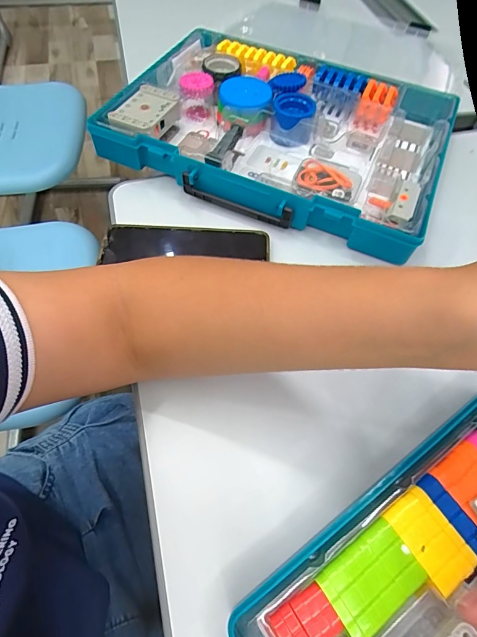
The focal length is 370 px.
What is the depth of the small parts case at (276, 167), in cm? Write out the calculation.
Edge pixels: (90, 116), (432, 207)
True size ≈ 40.8 cm
Apparent size = √((432 − 90)² + (207 − 116)²) = 354 px
Distance = focal length × true size ÷ apparent size = 370 × 40.8 ÷ 354 = 42.6 cm
